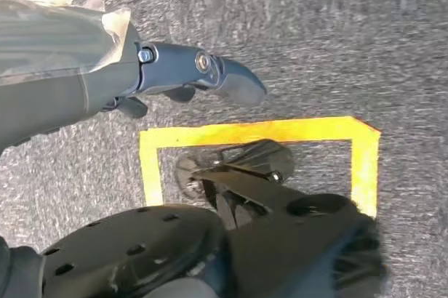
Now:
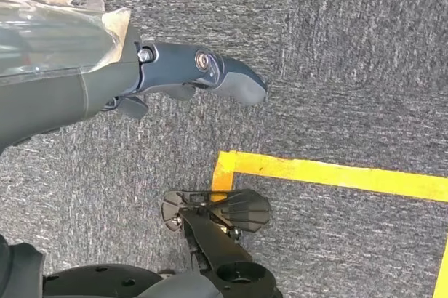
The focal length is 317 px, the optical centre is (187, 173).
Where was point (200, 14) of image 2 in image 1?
out of view
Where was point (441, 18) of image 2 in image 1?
out of view
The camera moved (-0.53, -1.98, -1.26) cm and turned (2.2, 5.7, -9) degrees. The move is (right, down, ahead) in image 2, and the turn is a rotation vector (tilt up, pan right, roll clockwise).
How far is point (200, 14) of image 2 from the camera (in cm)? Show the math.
In image 1: out of view, so can't triangulate
Estimated depth ≈ 48.1 cm
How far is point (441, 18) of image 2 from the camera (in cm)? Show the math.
In image 1: out of view, so can't triangulate
Estimated depth ≈ 41.7 cm
